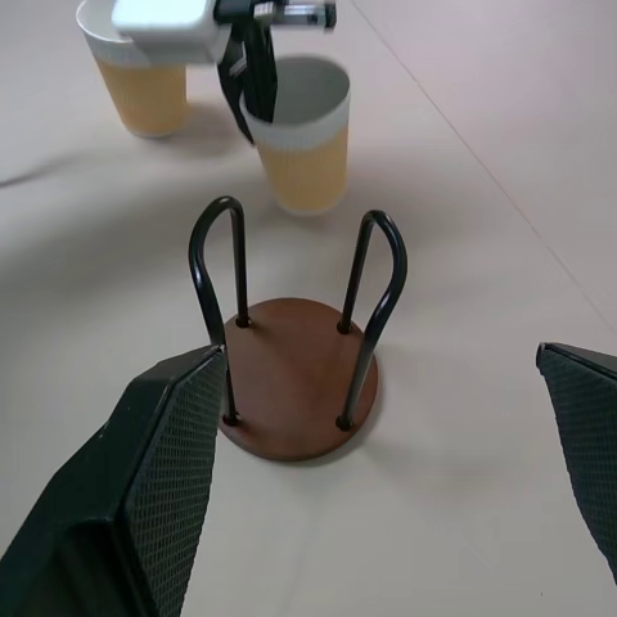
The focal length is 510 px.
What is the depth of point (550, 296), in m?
0.36
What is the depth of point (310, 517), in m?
0.27
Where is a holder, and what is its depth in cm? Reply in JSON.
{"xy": [302, 365], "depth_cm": 30.5}
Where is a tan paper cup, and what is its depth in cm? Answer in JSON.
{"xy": [302, 147], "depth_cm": 31.4}
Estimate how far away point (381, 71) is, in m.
0.48
